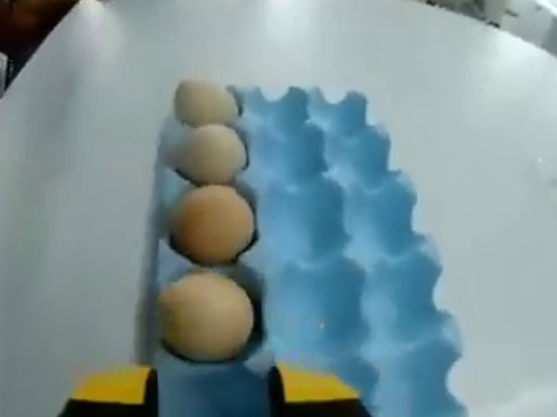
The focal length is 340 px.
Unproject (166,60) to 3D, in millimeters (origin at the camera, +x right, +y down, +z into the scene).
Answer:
(-109, -152, 310)

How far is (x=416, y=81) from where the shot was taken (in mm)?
350

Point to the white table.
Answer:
(535, 85)

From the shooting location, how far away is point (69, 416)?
2.31 inches

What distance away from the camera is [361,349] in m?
0.138

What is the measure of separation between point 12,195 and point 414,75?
0.421m

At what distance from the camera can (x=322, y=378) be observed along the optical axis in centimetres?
10.0

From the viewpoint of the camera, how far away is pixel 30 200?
19.3cm

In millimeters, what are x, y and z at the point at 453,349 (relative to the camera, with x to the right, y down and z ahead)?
(91, 69, 145)

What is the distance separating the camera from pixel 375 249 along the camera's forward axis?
17.9 centimetres

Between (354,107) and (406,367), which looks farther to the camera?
(354,107)

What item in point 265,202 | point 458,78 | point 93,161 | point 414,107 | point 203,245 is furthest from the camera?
point 458,78

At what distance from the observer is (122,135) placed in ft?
0.788

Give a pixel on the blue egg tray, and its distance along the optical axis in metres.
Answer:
(356, 263), 0.158 metres

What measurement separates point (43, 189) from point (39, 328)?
4.16 inches

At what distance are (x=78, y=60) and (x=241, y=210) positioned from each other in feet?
0.984

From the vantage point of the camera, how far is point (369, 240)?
0.589 feet

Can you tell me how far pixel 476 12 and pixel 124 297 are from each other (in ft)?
7.732

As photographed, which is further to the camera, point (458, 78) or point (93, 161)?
point (458, 78)
